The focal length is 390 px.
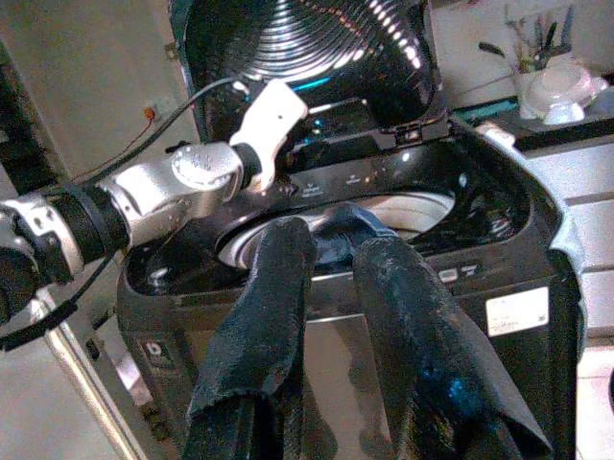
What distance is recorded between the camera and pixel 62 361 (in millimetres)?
532

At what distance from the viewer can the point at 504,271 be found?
1.272 feet

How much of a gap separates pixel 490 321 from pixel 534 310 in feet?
0.147

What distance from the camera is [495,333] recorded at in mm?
412

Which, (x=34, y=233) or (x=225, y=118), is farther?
(x=225, y=118)

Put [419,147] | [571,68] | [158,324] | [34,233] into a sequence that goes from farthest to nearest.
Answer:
[571,68], [419,147], [158,324], [34,233]

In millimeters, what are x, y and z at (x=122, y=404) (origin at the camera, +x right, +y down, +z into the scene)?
(-278, 270, 581)

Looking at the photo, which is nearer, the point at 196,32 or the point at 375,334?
the point at 375,334

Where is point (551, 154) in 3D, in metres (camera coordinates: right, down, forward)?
(0.426, -0.124, 0.675)

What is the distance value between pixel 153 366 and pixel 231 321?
470 millimetres

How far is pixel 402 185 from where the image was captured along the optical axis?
0.675m

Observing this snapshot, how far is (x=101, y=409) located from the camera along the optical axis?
1.833 ft

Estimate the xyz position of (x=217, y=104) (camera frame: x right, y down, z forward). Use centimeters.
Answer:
(-17.0, -22.8, 73.2)

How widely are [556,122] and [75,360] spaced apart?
119.5 cm

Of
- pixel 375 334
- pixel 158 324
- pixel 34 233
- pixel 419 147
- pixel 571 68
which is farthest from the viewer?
pixel 571 68

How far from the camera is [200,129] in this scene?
0.765 m

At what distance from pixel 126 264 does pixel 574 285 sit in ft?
1.601

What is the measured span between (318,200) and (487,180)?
276mm

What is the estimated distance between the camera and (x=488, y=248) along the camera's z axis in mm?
390

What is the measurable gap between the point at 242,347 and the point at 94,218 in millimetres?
271

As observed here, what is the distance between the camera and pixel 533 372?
0.434 metres

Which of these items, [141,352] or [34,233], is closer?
[34,233]

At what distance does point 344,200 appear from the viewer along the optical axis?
0.692 m
